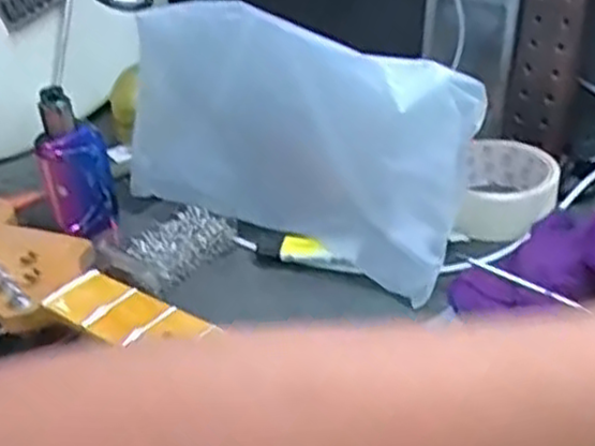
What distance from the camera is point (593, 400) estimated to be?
9.58 inches

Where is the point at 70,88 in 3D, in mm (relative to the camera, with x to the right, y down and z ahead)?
(-224, -133, 798)

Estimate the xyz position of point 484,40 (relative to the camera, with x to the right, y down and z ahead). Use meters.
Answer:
(0.174, -0.171, 0.763)

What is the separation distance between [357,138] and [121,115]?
30.4 cm

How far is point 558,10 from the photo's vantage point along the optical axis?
2.138 ft

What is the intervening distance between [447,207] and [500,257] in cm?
6.8

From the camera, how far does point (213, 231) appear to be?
1.999 ft

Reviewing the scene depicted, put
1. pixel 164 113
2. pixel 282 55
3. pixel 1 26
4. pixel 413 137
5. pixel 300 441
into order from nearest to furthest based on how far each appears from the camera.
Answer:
pixel 300 441, pixel 413 137, pixel 282 55, pixel 164 113, pixel 1 26

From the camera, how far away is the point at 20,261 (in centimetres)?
54.6

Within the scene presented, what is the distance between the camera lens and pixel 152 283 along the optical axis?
0.570 m

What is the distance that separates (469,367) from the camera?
0.787 ft

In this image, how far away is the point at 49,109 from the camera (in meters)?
0.588

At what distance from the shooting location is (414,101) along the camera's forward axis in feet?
1.662

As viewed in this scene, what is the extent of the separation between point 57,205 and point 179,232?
97 millimetres

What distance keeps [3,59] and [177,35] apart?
0.705ft

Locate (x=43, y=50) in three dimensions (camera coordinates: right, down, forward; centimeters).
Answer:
(-24.3, -16.4, 77.2)

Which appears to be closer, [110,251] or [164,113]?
[110,251]

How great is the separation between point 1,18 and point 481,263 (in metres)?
0.478

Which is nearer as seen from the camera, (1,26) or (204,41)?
(204,41)

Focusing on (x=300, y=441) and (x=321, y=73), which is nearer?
(x=300, y=441)

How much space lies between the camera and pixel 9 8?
0.737 m

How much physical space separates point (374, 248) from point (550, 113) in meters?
0.215

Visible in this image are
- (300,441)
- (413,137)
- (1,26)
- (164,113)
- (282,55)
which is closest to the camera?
(300,441)
